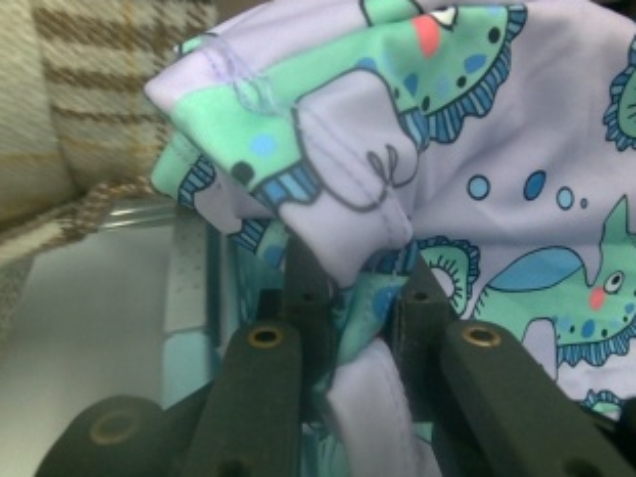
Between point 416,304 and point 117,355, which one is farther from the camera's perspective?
point 117,355

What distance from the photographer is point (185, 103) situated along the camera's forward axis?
0.076 metres

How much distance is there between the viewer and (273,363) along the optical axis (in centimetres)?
6.6

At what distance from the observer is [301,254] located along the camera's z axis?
89mm

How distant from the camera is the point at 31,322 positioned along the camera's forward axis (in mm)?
208

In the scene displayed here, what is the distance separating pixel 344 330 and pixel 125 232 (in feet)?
0.648

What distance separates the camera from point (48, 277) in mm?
225

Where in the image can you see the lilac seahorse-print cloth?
[528,168]

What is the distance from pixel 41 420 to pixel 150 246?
94 mm

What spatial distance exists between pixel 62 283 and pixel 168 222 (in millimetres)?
62

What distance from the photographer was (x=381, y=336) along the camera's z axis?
0.085 metres

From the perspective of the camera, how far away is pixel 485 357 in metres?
0.067

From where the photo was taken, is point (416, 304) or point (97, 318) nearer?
point (416, 304)

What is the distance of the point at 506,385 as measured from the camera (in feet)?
0.201

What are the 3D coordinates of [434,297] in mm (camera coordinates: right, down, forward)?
(21, 11, 80)

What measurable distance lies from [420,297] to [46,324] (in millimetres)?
197

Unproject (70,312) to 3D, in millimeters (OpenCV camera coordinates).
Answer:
(-120, 36, 212)

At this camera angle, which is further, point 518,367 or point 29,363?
point 29,363
